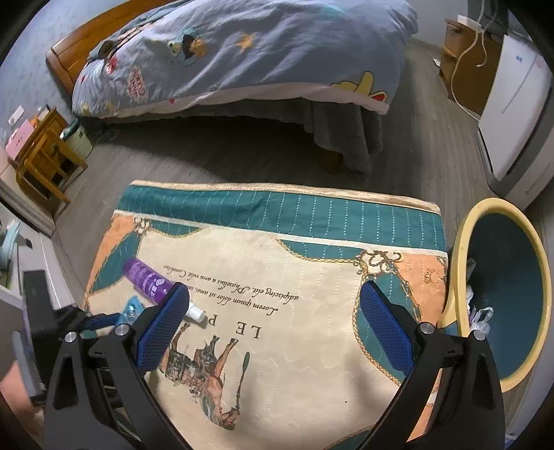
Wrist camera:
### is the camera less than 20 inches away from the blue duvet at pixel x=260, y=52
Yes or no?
Yes

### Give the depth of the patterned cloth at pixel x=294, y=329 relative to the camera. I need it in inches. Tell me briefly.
Maybe 7.5 inches.

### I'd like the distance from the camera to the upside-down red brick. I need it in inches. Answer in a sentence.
I can't find the upside-down red brick in this picture.

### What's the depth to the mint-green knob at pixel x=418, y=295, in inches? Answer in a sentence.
I don't see the mint-green knob anywhere in the frame.

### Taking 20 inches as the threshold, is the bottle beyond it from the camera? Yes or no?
No

